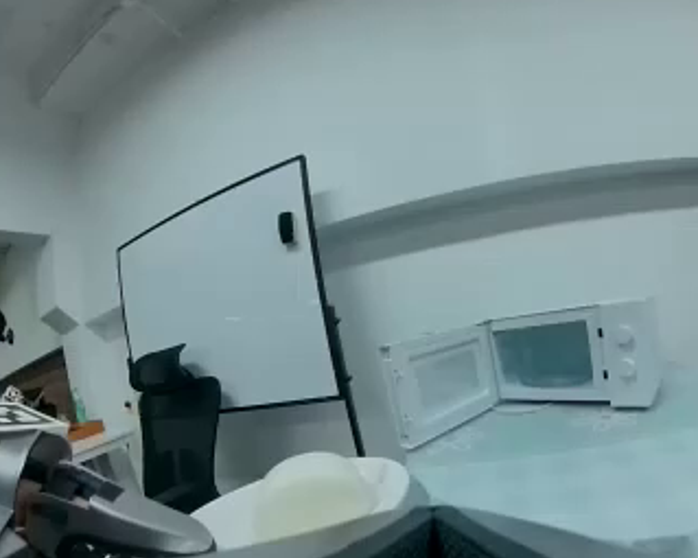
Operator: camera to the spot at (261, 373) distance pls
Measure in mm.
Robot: Approximately 1259 mm.
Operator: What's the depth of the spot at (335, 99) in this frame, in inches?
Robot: It's roughly 55.9 in from the lens.
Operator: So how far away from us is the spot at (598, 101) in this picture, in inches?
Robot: Maybe 38.3 in.
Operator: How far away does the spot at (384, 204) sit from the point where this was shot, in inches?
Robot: Its depth is about 49.8 in.
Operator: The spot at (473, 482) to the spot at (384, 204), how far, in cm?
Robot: I'd say 102.1 cm.
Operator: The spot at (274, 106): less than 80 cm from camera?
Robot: No.
